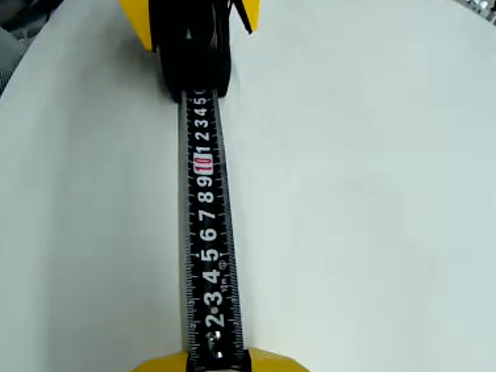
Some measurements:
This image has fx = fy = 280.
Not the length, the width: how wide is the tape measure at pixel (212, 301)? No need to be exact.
0.02 metres
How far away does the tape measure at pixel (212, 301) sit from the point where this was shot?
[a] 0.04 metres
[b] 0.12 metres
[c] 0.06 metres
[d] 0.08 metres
b
